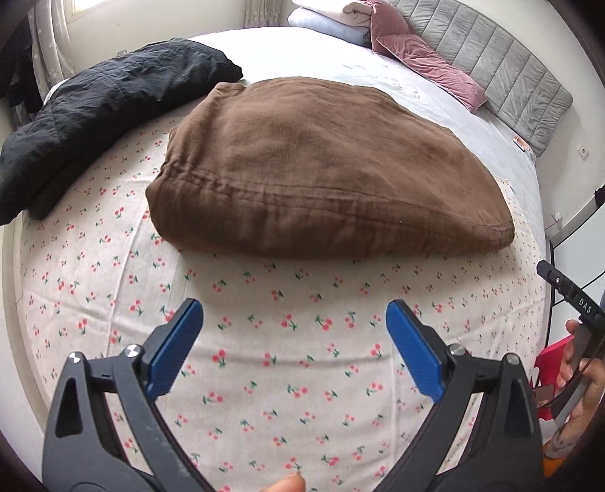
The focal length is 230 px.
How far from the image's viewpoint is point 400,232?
233 mm

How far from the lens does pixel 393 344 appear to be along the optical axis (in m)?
0.213

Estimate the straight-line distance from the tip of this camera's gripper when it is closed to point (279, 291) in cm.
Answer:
9.9

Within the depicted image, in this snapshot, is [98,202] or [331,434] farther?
[98,202]

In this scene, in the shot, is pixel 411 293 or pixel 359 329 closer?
pixel 359 329

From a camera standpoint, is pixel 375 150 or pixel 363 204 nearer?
pixel 363 204

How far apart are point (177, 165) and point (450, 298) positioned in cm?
35.9

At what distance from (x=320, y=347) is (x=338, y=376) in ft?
0.110

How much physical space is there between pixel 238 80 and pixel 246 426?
2.077 feet

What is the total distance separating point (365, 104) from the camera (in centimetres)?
34.6

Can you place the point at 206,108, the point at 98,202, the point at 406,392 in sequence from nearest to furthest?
1. the point at 406,392
2. the point at 98,202
3. the point at 206,108

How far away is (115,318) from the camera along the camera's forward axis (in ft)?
0.555

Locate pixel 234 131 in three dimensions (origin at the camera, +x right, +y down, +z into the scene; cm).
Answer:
(-7.6, -13.7, 27.2)

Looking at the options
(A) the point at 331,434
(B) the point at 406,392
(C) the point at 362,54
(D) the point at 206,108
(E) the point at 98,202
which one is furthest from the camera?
(C) the point at 362,54

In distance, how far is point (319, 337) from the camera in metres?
0.209

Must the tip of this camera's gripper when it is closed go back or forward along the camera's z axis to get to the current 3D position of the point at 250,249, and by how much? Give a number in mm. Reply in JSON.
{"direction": "forward", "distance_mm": 79}

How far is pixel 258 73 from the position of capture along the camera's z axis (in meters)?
0.500

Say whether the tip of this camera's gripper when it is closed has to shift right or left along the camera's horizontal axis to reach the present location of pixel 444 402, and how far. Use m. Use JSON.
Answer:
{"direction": "right", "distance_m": 0.046}

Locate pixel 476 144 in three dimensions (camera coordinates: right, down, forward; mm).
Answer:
(603, -307, 544)

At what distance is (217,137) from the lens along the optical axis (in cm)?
26.7

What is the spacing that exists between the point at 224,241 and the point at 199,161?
0.305 feet

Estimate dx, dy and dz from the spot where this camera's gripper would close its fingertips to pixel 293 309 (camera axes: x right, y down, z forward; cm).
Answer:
(0.0, 3.4, 9.0)

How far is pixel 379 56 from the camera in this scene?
89.5 centimetres

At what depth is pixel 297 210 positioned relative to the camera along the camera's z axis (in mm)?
220

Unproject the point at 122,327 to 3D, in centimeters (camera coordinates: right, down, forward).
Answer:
(-16.4, 8.7, 16.8)

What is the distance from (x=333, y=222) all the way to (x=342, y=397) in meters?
0.171

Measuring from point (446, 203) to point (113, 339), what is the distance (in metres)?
0.423
